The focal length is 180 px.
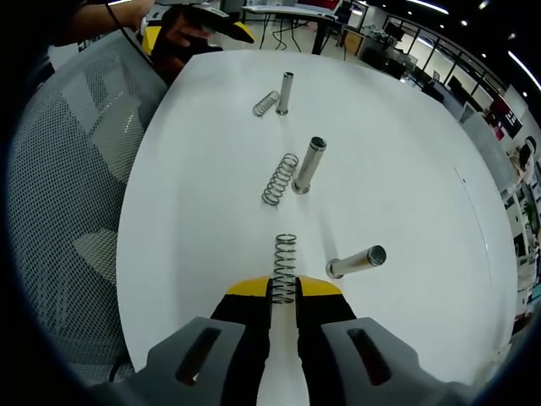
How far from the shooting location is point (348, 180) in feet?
0.57

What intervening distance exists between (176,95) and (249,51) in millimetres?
305

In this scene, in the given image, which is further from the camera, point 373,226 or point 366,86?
point 366,86

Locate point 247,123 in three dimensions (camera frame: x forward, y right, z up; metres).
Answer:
(0.200, -0.037, 0.093)

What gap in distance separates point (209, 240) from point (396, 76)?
533.0cm

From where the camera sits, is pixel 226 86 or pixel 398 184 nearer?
pixel 398 184

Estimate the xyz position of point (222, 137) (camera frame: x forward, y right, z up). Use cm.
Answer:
(18.3, -6.1, 7.0)

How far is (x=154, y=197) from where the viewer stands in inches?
5.47

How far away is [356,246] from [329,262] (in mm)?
30

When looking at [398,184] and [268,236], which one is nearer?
[268,236]

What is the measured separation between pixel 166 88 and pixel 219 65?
13.6 centimetres

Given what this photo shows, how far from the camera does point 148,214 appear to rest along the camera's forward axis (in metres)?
0.13

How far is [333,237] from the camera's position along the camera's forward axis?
0.14 meters

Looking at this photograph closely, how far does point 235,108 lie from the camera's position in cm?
21.3

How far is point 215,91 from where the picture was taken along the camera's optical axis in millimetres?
234

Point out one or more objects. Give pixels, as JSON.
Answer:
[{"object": "mesh chair", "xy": [77, 168]}]

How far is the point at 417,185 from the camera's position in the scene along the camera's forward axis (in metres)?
0.19

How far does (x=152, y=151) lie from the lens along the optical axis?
165 mm
